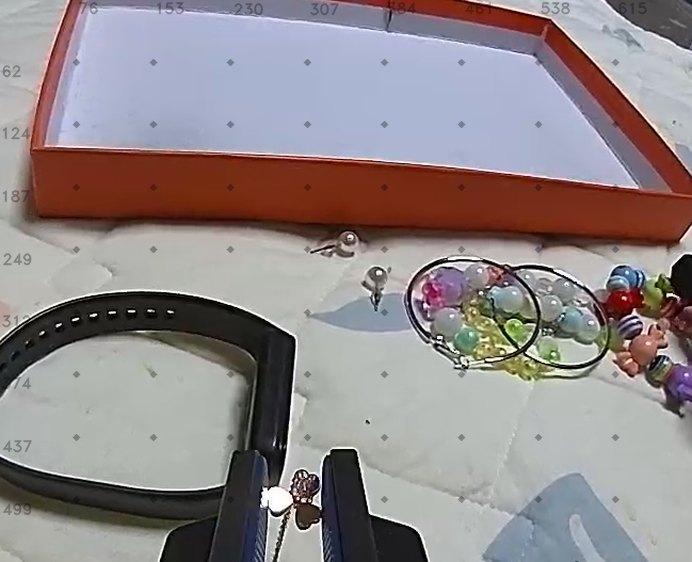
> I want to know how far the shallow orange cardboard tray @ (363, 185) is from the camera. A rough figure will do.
9 inches
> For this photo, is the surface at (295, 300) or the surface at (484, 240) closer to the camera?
the surface at (295, 300)
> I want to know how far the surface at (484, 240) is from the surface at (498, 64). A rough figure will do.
7 inches
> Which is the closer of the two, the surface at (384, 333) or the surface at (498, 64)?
the surface at (384, 333)
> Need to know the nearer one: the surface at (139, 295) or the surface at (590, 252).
the surface at (139, 295)
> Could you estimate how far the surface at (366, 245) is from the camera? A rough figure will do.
10 inches
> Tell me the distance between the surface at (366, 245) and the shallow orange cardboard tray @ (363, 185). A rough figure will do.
1 inch
